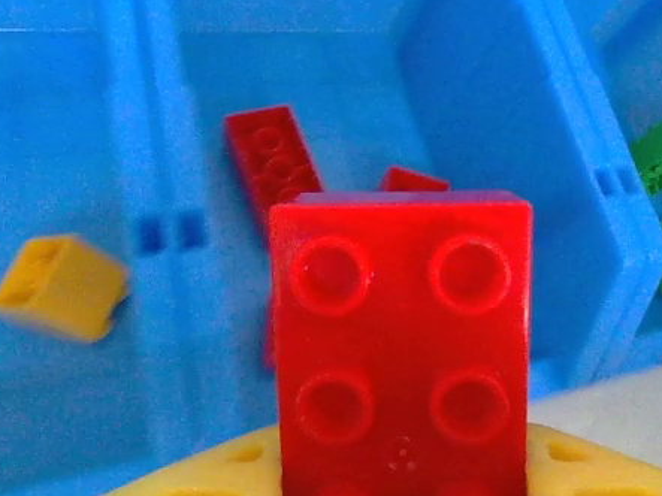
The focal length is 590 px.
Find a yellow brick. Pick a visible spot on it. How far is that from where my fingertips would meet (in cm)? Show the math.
Where the fingertips would meet: pixel (404, 459), depth ≈ 9.3 cm
Yellow brick: pixel (60, 287), depth ≈ 21.7 cm
Forward = object depth − fingertip depth = 21.7 − 9.3 = 12.4 cm
Right of the fingertips ≈ -12.7 cm
Down from the fingertips ≈ -1.7 cm
Total distance = √(forward² + right² + down²) = √(12.4² + (-12.7)² + (-1.7)²) = 17.8 cm
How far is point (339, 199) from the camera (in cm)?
7.2
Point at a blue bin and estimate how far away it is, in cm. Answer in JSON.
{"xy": [432, 30], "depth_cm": 30.8}
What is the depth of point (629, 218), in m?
0.21
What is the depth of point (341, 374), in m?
0.07
